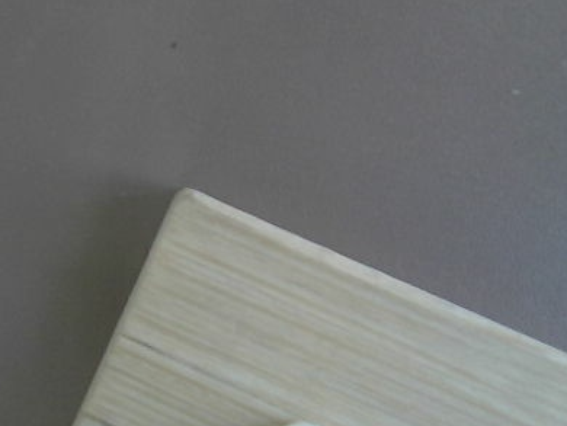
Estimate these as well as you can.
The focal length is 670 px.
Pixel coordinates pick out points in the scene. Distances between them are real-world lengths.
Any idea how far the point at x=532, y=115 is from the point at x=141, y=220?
About 0.110 meters

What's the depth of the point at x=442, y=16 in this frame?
About 0.188 meters

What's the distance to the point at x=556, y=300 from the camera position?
About 0.186 meters

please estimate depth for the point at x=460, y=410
About 0.167 meters

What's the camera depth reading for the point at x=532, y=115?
About 0.188 meters

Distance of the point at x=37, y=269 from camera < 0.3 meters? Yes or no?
Yes

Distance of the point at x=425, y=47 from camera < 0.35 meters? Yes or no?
Yes

